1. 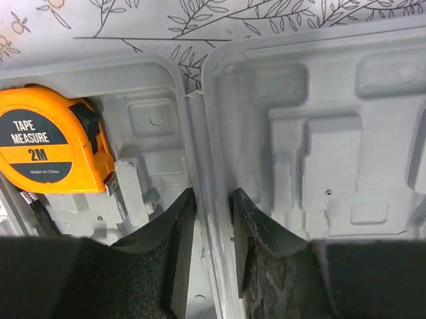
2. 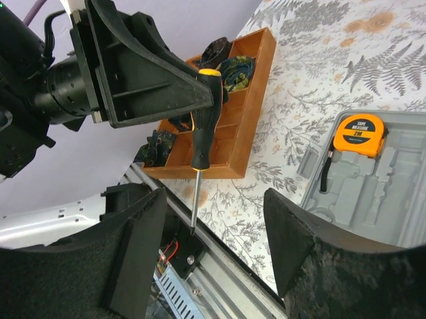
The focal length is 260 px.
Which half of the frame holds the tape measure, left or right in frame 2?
Right
